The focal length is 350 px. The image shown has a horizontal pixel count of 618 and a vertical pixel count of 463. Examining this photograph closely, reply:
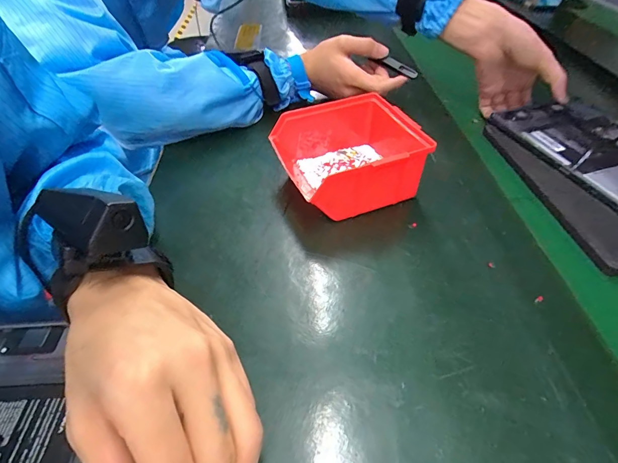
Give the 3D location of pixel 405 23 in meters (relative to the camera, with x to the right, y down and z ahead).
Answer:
(0.126, -0.272, 0.452)

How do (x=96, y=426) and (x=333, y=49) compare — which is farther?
(x=333, y=49)

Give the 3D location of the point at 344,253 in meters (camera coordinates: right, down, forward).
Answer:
(0.033, 0.020, 0.322)

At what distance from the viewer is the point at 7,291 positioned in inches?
9.70

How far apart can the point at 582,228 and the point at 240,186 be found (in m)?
0.357

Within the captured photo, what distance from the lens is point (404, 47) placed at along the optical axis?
1.713 ft

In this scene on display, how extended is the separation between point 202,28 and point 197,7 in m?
0.094

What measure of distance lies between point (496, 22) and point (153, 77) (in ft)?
1.316

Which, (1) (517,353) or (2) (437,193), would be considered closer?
(1) (517,353)

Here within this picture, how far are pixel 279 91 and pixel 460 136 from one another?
24.8 centimetres

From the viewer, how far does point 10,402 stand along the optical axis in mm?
213

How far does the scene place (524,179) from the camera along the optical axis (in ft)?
1.319

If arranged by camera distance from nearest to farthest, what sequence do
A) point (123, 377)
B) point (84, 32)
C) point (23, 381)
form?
1. point (123, 377)
2. point (23, 381)
3. point (84, 32)

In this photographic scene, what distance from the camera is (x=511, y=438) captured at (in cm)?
21.8

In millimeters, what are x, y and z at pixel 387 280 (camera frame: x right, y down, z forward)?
(67, 42, 298)

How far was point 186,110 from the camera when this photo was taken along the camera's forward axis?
408mm

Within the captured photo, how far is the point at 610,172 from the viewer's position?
0.396 metres

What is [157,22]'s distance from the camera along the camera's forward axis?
55.4 centimetres

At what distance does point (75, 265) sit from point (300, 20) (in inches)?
30.22

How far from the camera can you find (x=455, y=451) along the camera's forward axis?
214 millimetres

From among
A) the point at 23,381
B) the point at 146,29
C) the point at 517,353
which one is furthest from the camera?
the point at 146,29

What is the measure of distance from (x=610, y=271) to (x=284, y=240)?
294 millimetres

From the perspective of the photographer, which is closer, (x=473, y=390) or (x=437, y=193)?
(x=473, y=390)
